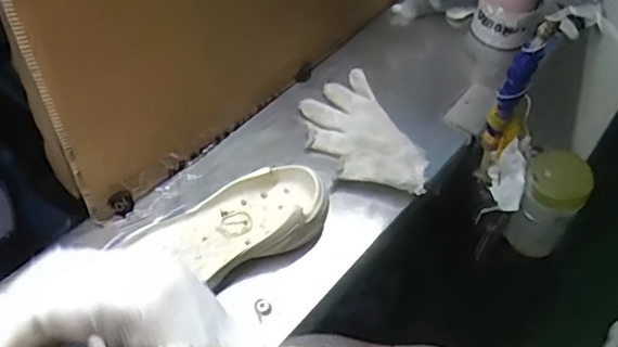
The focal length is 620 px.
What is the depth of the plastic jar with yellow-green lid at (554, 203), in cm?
79.9
